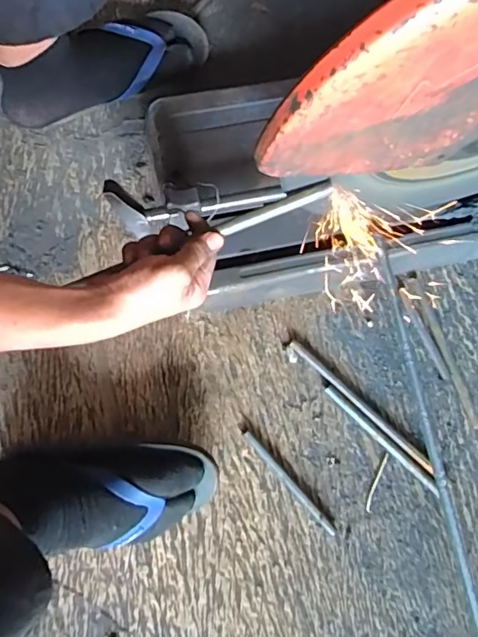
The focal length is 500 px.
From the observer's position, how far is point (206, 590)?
22.38 inches

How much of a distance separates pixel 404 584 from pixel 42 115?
0.702 m

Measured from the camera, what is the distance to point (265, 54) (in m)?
0.695

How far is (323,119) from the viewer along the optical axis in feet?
0.949

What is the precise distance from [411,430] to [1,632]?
18.58 inches

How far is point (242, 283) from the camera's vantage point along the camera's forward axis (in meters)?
0.570

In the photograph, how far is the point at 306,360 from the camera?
0.625 metres

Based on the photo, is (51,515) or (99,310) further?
(51,515)

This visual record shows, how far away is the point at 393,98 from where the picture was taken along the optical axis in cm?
28.0

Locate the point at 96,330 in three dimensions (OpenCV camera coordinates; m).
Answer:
(-0.106, 0.009, 0.376)

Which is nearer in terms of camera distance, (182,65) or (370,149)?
(370,149)

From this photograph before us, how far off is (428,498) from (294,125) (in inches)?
19.28

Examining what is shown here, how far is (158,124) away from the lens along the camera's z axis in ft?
1.952

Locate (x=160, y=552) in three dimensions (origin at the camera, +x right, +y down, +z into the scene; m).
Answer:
(-0.088, 0.264, 0.576)

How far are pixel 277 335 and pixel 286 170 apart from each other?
12.59 inches

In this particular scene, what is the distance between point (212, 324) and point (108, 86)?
321 mm

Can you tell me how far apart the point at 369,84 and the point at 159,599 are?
1.807 ft

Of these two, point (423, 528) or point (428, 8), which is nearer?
point (428, 8)

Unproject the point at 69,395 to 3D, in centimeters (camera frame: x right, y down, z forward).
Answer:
(-20.0, 9.1, 59.7)

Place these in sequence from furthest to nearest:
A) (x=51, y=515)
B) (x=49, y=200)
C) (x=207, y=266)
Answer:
(x=49, y=200), (x=51, y=515), (x=207, y=266)

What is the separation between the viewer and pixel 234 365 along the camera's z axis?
620 mm

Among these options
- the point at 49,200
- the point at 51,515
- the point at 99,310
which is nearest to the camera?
the point at 99,310

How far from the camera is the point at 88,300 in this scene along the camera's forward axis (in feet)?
1.217
